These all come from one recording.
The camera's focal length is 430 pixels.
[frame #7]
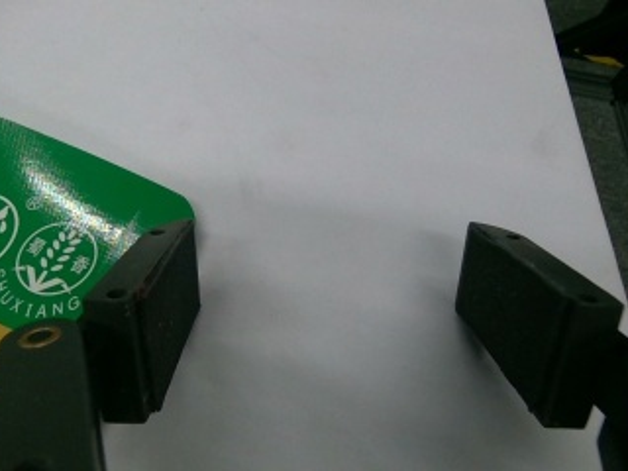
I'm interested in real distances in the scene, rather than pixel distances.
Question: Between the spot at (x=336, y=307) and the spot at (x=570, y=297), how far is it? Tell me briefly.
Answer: Just about 5.2 cm.

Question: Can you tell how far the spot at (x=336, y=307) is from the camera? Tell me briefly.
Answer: Approximately 10.5 cm.

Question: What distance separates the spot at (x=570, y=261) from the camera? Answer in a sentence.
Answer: That's 11.5 cm.

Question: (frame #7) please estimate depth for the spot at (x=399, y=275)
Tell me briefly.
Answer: Approximately 11.0 cm.

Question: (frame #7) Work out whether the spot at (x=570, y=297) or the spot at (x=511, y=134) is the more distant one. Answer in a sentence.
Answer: My answer is the spot at (x=511, y=134).

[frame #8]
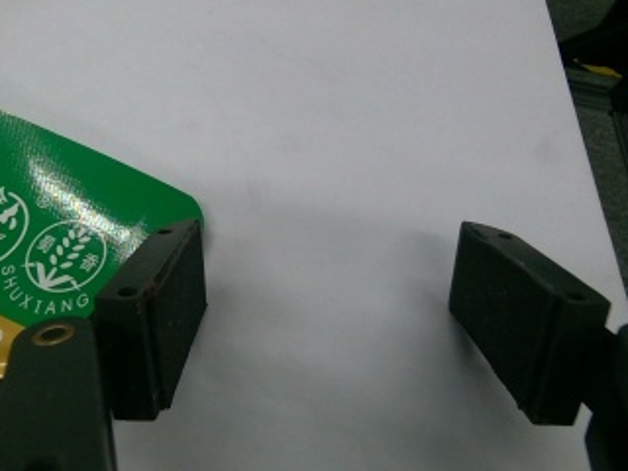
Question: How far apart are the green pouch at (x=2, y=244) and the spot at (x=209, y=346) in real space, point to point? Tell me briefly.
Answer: 5.4 cm or so.

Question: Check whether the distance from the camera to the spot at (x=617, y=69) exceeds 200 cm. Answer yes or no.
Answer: no

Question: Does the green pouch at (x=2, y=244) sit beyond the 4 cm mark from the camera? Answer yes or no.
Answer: yes

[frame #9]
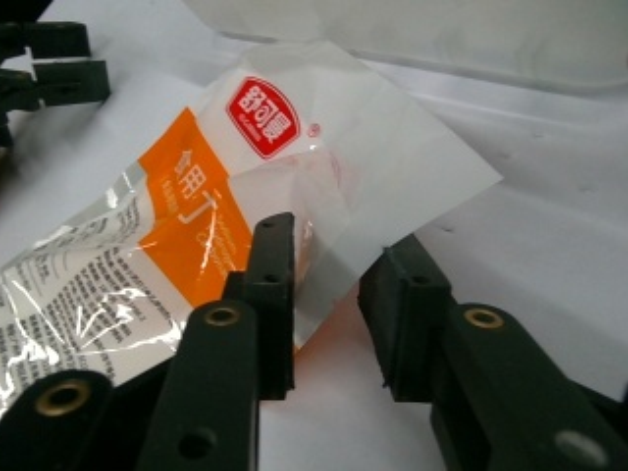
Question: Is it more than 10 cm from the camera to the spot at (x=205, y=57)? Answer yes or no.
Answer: yes

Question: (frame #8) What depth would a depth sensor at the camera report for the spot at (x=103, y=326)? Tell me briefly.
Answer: Somewhere near 6.2 cm.

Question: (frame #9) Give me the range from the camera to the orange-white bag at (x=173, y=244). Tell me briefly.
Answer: 13.7 cm from the camera.

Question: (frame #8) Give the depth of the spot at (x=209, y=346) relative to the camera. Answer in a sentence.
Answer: It's 9.8 cm away.

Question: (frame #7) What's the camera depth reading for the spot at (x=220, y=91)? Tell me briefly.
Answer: Close to 13.8 cm.

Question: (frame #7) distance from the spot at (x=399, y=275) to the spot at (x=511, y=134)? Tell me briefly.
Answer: About 6.4 cm, straight-line.

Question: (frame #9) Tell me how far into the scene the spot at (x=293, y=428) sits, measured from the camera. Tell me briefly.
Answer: Maybe 11.8 cm.

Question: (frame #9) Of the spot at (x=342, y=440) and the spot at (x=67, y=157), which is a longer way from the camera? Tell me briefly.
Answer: The spot at (x=67, y=157), by depth.

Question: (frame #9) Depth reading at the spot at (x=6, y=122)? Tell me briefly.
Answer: Roughly 22.8 cm.

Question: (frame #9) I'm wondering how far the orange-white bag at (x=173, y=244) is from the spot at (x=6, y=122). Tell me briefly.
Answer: Best guess: 16.9 cm.

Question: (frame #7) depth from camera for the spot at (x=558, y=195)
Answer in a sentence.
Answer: The camera is 12.6 cm from the spot at (x=558, y=195).

